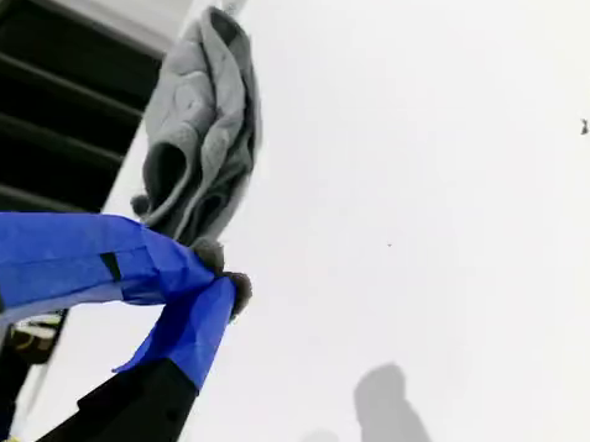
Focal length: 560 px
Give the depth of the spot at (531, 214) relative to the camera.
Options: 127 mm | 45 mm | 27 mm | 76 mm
127 mm
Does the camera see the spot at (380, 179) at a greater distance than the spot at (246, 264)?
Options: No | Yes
No
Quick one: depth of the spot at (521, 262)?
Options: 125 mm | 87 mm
125 mm
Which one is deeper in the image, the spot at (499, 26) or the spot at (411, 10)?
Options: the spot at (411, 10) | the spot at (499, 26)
the spot at (411, 10)
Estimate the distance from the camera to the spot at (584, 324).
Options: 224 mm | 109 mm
109 mm
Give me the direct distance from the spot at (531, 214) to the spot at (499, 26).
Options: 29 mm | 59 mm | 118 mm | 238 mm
59 mm
